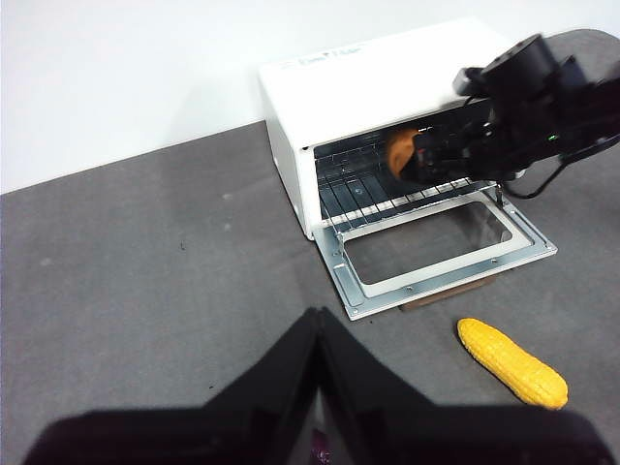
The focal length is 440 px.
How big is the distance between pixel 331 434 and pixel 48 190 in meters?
0.873

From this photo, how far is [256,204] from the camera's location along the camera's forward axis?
2.445ft

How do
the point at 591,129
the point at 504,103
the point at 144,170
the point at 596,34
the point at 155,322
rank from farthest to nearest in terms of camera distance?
the point at 596,34 → the point at 144,170 → the point at 155,322 → the point at 504,103 → the point at 591,129

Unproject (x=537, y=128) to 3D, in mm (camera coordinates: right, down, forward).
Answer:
(212, -101, 427)

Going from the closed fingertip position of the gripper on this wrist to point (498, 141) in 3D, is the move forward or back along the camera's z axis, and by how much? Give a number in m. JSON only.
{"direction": "forward", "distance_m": 0.343}

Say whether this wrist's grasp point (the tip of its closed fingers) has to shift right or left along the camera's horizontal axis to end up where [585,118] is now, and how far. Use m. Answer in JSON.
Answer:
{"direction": "right", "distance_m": 0.238}

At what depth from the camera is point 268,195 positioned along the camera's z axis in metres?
0.757

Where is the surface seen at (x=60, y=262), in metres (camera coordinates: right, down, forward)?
(-0.403, 0.045, 0.695)

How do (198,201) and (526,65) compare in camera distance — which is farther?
(198,201)

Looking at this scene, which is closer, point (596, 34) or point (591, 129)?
point (591, 129)

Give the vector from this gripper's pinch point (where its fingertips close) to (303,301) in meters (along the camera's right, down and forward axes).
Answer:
(-0.020, 0.066, 0.490)

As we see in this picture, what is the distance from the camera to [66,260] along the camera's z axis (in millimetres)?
697

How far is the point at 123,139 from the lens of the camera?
82.9 centimetres

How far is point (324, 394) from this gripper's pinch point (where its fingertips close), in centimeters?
1.6

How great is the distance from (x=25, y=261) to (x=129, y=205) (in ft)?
0.581

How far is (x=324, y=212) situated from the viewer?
653 millimetres

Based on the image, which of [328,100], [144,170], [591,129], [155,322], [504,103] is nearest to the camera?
[591,129]

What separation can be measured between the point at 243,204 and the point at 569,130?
0.496 metres

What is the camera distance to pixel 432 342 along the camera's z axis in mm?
558

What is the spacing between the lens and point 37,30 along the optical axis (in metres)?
0.657

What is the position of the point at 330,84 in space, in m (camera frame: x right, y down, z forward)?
(0.018, -0.199, 0.590)

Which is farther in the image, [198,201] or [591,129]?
[198,201]

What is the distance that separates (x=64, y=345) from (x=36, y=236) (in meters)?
0.238

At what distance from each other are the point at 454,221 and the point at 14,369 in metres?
0.651

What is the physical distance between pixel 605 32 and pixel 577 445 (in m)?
1.268

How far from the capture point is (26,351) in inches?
23.37

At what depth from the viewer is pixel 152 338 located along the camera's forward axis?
0.592 meters
